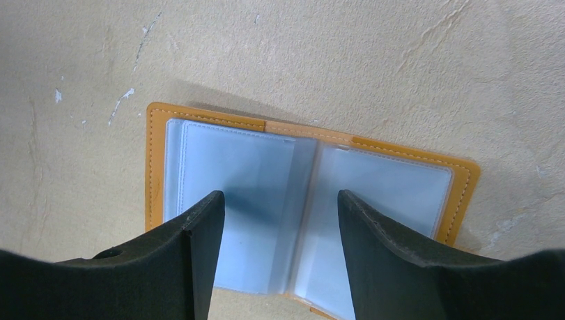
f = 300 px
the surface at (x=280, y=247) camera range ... 161 millimeters
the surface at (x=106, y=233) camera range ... 209 millimeters
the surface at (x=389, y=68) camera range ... 134 millimeters
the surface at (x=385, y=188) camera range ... 142 millimeters
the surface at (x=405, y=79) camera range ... 133 millimeters
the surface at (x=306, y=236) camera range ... 160 millimeters
